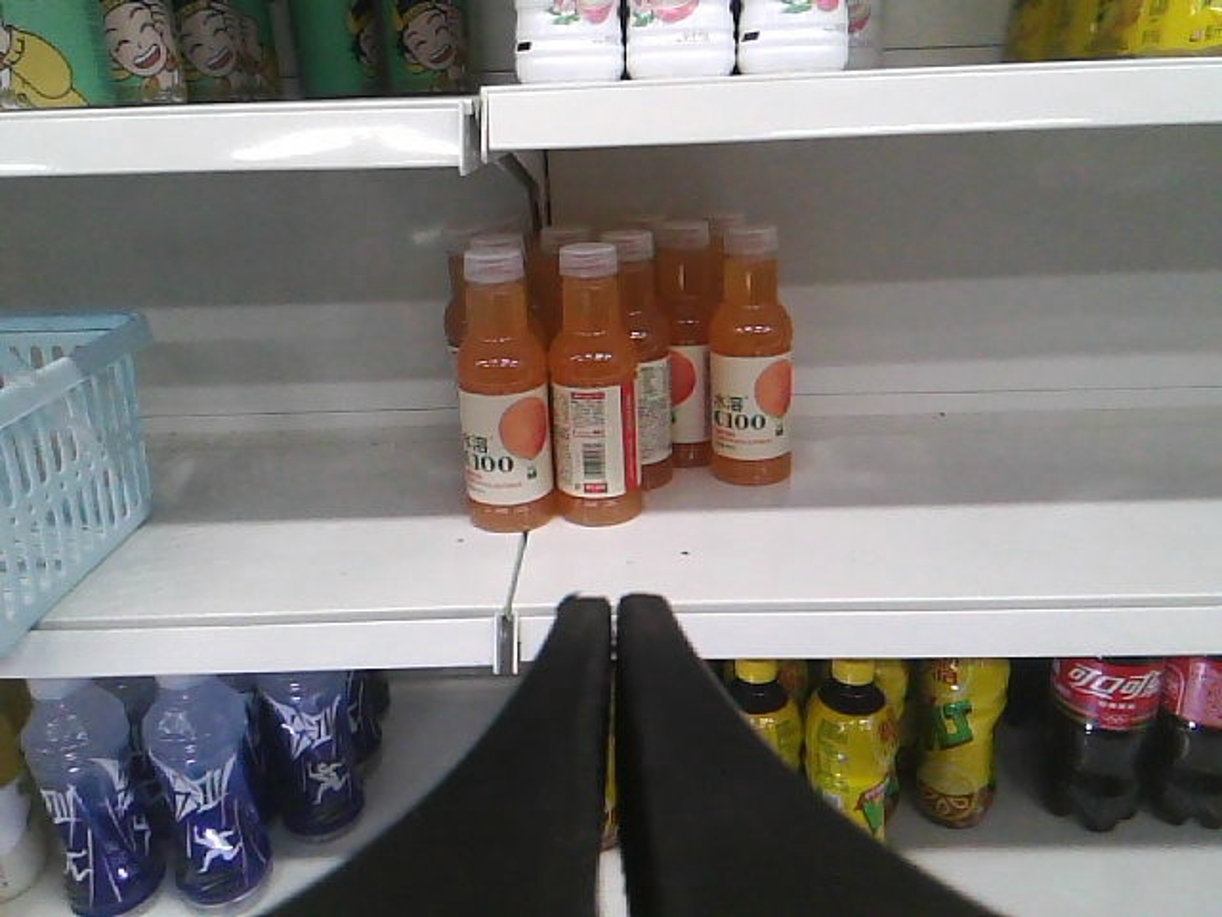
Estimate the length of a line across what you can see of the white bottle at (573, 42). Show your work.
Real size: about 6.0 cm
Opposite edges: (516, 42), (621, 42)
Apparent size = 621 - 516 = 105 px
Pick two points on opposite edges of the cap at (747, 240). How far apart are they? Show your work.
Real size: about 3.9 cm
Opposite edges: (724, 240), (778, 240)
Apparent size = 778 - 724 = 54 px
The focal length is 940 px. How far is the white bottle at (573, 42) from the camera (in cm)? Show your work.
Depth = focal length * real size / apparent size = 940 * 6.0 / 105 = 53.7 cm
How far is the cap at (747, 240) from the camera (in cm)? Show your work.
Depth = focal length * real size / apparent size = 940 * 3.9 / 54 = 67.9 cm
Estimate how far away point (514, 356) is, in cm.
63.9
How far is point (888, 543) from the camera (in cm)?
63.8
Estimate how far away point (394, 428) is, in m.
0.888
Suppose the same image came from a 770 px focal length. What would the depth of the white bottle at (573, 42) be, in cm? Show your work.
Depth = focal length * real size / apparent size = 770 * 6.0 / 105 = 44.0 cm
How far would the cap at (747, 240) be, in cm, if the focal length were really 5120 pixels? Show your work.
Depth = focal length * real size / apparent size = 5120 * 3.9 / 54 = 369.8 cm
